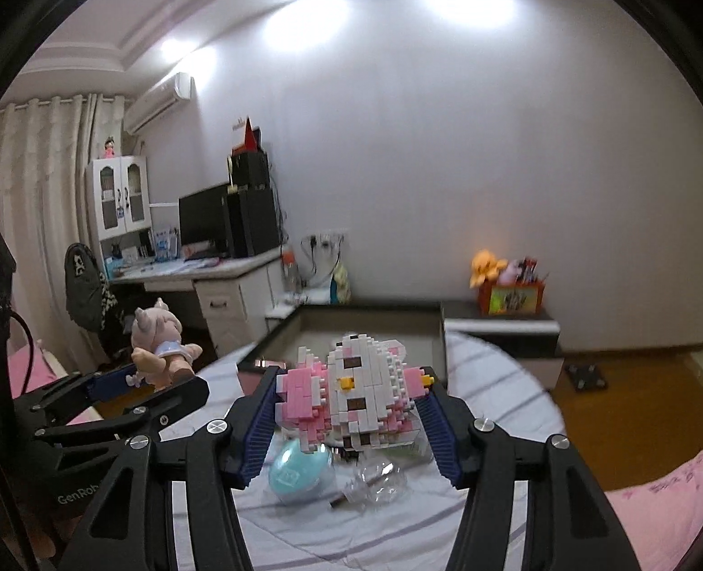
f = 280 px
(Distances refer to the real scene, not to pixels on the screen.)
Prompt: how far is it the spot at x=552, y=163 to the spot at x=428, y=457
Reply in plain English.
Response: Looks like 151.0 centimeters.

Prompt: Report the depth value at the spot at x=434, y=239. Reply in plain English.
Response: 137.7 centimeters or so.

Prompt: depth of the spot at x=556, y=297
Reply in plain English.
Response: 125.0 centimeters, roughly.

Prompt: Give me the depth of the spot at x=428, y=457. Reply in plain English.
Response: The camera is 22.9 centimeters from the spot at x=428, y=457.

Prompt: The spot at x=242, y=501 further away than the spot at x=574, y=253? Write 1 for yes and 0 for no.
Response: 0

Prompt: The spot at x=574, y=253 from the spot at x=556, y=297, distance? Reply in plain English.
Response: About 27.3 centimeters apart.

